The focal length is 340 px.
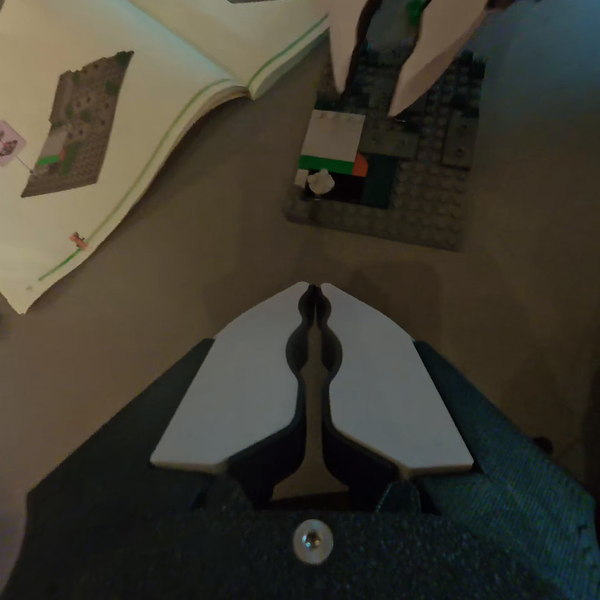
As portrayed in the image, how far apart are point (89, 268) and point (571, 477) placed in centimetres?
27.1

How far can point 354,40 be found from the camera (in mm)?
164

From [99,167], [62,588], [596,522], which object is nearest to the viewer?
[62,588]

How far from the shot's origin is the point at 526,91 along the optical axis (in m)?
0.200

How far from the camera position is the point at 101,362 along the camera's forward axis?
19.0 cm

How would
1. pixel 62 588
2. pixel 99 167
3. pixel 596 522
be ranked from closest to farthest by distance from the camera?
pixel 62 588, pixel 596 522, pixel 99 167

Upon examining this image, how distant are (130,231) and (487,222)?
20.7cm

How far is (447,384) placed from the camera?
7.9 cm

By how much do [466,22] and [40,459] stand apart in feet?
0.953

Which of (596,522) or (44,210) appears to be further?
(44,210)

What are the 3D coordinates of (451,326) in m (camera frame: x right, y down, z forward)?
(0.080, 0.014, 0.170)

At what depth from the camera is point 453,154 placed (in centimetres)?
19.0

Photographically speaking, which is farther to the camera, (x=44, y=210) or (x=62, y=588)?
(x=44, y=210)

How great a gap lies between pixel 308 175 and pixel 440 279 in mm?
97

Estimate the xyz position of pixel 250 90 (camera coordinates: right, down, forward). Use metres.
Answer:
(-0.029, -0.132, 0.220)

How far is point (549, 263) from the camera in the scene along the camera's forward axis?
17.2 cm

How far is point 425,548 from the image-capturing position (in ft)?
0.152

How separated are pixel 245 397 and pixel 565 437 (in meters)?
0.163

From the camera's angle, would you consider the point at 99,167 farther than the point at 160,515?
Yes

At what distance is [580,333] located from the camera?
161 mm

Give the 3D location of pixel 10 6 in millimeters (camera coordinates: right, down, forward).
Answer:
(-192, -196, 246)

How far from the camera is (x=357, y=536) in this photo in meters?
0.048

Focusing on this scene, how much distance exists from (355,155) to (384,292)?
84 mm
